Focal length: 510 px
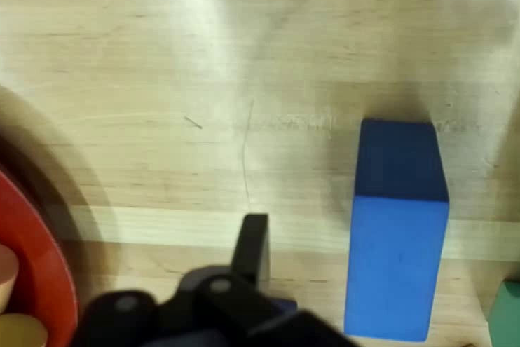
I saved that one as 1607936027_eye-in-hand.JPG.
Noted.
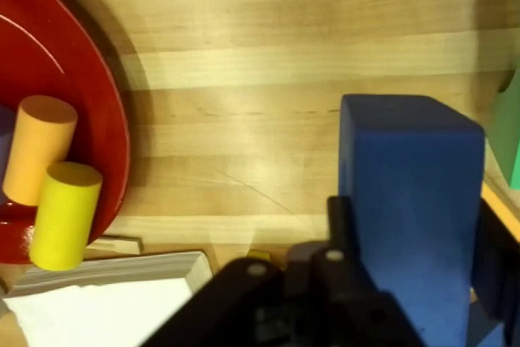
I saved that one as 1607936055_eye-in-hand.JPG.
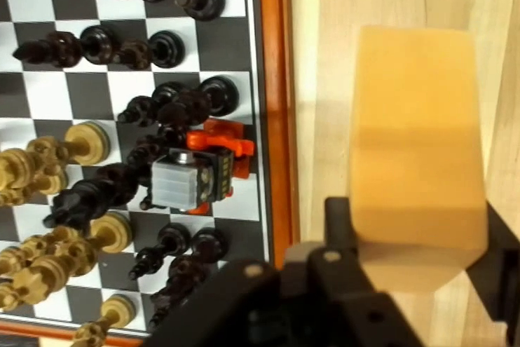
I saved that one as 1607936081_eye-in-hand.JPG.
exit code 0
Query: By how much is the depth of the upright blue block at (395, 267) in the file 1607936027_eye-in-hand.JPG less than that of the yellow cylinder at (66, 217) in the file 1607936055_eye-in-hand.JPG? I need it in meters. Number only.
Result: 0.171
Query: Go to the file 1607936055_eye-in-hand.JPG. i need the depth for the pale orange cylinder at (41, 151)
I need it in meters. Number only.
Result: 0.361
